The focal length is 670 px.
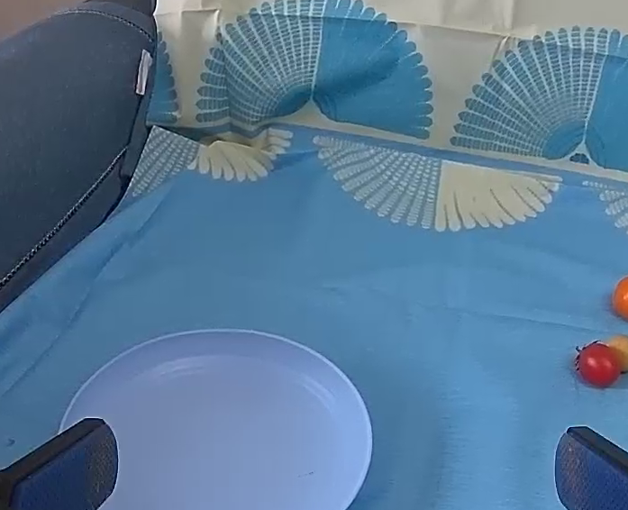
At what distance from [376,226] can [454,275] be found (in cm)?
9.4

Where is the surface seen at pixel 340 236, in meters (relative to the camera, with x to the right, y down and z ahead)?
(0.023, -0.017, 0.605)

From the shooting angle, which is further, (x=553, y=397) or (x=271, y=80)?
(x=271, y=80)

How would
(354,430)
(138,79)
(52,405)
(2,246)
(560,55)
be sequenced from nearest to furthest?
(354,430)
(52,405)
(2,246)
(560,55)
(138,79)

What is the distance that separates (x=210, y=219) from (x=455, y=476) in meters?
0.339

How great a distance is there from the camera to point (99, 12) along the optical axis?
732 mm

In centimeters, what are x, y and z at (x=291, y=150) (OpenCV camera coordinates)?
(-2.4, -11.1, 71.5)

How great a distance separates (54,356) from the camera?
481mm

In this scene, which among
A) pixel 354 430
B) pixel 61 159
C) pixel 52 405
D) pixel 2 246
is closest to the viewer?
pixel 354 430

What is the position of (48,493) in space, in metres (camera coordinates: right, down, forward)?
(-0.045, 0.039, 0.102)

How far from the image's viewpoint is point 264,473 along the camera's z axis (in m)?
0.394

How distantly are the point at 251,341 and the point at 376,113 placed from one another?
33.5cm

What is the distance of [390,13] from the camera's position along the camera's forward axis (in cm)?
65.8

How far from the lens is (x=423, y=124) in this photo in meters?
0.700

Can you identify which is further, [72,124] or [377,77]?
[377,77]

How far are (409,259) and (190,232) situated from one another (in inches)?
7.77

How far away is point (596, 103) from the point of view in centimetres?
64.9

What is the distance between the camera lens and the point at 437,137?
0.703 meters

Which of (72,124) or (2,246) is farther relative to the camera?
(72,124)

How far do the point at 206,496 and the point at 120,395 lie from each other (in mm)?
100

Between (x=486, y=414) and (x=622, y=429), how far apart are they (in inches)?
3.81

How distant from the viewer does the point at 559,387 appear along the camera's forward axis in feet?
1.486

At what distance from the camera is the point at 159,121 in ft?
2.404
